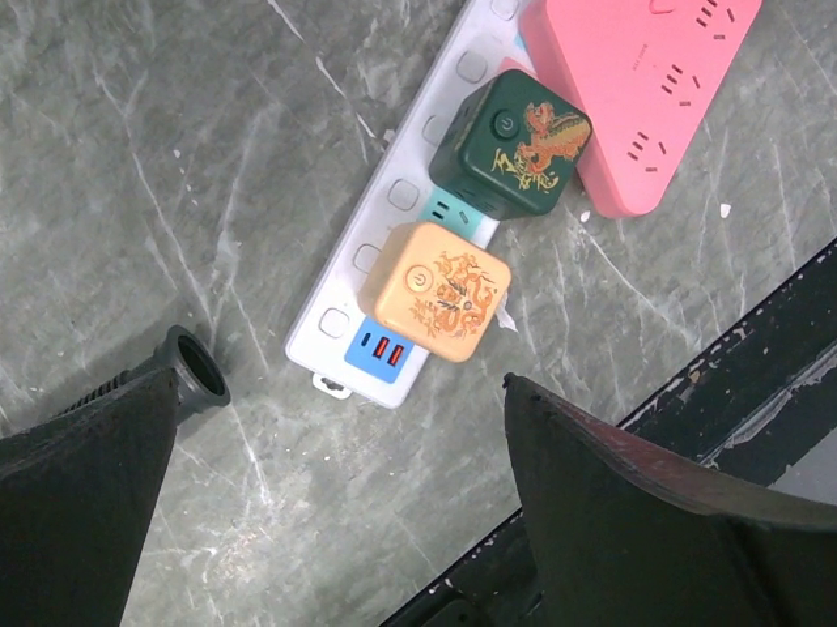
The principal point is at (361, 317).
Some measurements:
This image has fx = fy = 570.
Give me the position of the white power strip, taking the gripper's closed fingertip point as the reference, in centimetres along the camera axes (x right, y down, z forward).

(7.4, -17.4, 17.5)

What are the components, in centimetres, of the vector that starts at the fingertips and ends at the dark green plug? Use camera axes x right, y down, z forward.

(7.5, -9.2, 12.3)

